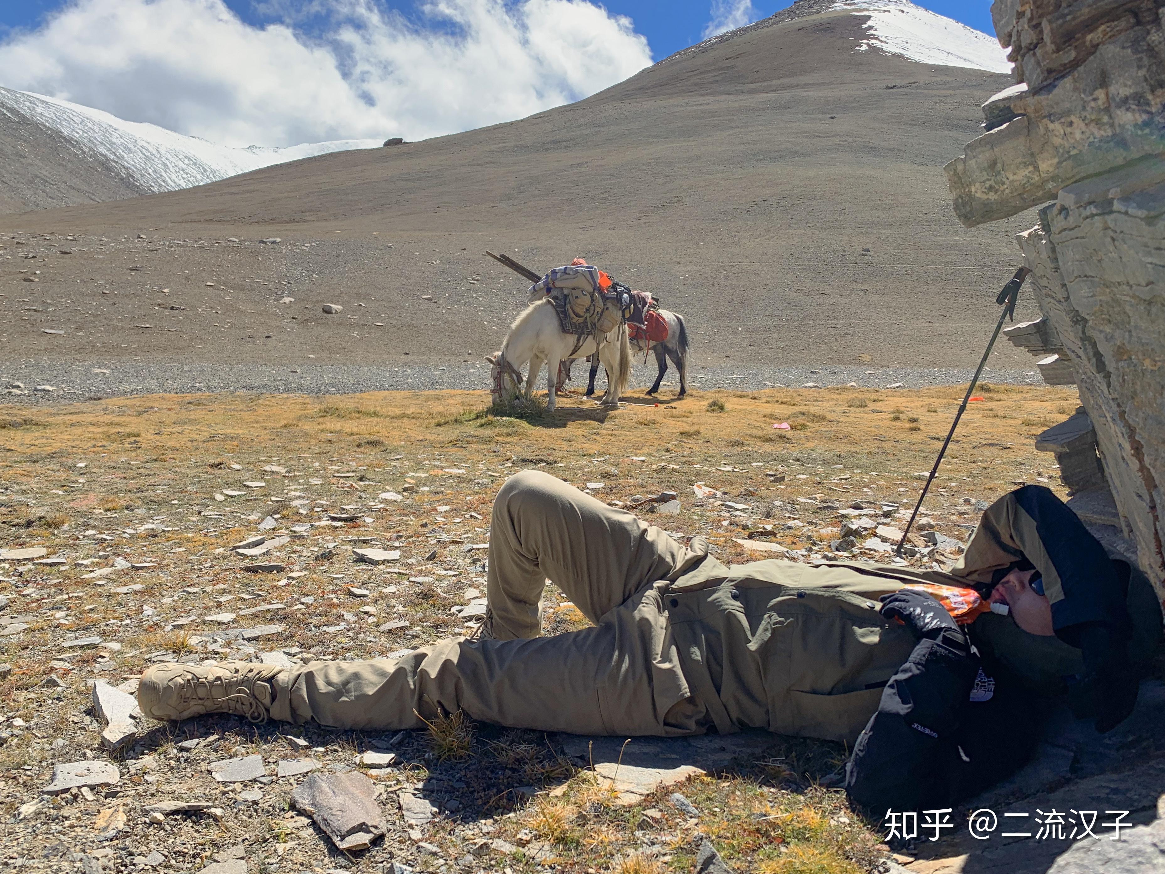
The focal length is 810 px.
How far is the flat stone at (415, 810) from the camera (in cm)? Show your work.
Edge pixels: (401, 808), (435, 808)
True size ≈ 10.9 cm
Size in the image = 435 - 401 = 34 px
Distance from the camera = focal length × true size / size in the image = 810 × 10.9 / 34 = 259.7 cm
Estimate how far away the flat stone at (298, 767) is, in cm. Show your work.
Edge pixels: (277, 768), (319, 766)
True size ≈ 14.7 cm
Size in the image = √((319 - 277)² + (768 - 766)²) = 42 px
Distance from the camera = focal length × true size / size in the image = 810 × 14.7 / 42 = 283.5 cm
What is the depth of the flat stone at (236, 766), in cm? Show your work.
Edge pixels: (211, 774), (263, 765)
True size ≈ 17.9 cm
Size in the image = √((263 - 211)² + (774 - 765)²) = 53 px
Distance from the camera = focal length × true size / size in the image = 810 × 17.9 / 53 = 273.6 cm
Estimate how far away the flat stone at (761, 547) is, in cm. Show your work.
Edge pixels: (737, 542), (787, 549)
True size ≈ 33.5 cm
Size in the image = √((787 - 737)² + (549 - 542)²) = 50 px
Distance from the camera = focal length × true size / size in the image = 810 × 33.5 / 50 = 542.7 cm
